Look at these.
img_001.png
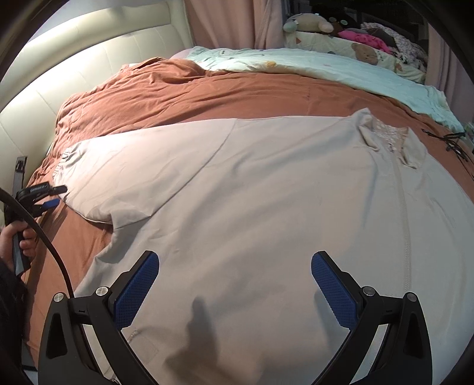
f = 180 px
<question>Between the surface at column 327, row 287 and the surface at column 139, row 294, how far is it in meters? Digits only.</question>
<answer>0.101</answer>
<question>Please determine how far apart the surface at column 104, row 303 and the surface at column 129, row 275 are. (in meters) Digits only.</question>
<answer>0.024</answer>
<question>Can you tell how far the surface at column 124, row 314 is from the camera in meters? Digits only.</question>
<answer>0.059</answer>
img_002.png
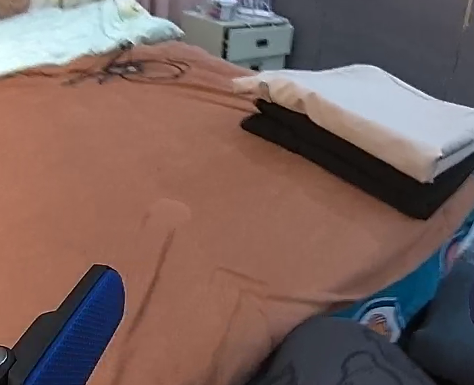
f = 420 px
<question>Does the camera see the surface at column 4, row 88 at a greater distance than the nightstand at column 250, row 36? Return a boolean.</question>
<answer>false</answer>
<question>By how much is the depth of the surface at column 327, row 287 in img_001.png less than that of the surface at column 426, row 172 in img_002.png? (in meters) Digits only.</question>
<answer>0.438</answer>
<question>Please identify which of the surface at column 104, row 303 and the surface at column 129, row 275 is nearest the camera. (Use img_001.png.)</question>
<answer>surface at column 104, row 303</answer>
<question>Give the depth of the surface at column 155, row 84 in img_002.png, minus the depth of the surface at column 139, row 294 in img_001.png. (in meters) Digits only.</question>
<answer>0.854</answer>
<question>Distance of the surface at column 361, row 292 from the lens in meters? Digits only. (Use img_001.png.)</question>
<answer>0.061</answer>
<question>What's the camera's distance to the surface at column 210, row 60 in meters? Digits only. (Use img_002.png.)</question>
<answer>1.106</answer>
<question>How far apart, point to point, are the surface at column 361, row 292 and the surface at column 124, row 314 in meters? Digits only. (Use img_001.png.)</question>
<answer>0.106</answer>
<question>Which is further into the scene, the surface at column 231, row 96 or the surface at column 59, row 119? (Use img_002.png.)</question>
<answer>surface at column 231, row 96</answer>
